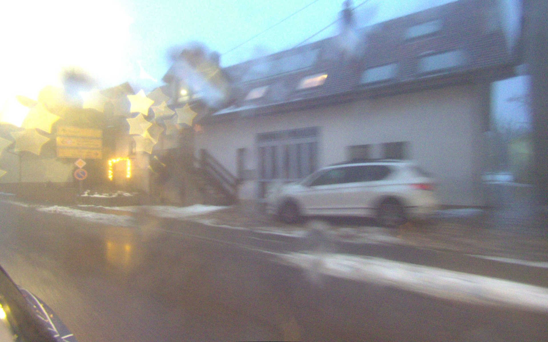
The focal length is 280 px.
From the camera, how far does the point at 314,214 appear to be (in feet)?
25.7

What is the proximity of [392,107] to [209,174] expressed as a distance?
7173 mm

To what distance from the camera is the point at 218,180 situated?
13.3m

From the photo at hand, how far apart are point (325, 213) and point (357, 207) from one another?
87 centimetres

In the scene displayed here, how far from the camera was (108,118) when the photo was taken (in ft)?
66.8

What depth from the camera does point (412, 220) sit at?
7.02 meters

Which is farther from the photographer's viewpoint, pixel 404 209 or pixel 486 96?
pixel 486 96

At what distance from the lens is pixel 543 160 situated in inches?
415

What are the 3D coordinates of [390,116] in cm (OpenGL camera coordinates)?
(397, 172, -936)

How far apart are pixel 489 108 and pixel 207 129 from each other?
10817 millimetres

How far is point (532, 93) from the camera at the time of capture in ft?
37.4

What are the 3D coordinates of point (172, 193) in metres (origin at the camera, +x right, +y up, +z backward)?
(-4.92, -1.14, -14.41)

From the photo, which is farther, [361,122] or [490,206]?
[361,122]

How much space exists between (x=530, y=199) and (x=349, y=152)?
17.0 feet

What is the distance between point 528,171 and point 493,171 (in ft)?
25.2

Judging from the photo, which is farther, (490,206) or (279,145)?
(279,145)

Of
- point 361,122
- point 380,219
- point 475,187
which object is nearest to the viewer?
point 380,219

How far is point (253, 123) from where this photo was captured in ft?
40.4

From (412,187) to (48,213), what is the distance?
1465 cm

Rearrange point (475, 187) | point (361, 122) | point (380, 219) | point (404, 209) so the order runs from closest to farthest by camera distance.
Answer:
point (404, 209)
point (380, 219)
point (475, 187)
point (361, 122)

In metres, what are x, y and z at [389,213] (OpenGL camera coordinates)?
(2.95, -1.04, -7.02)

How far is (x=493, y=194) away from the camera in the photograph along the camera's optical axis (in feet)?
26.0

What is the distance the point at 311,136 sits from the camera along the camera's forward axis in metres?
10.8
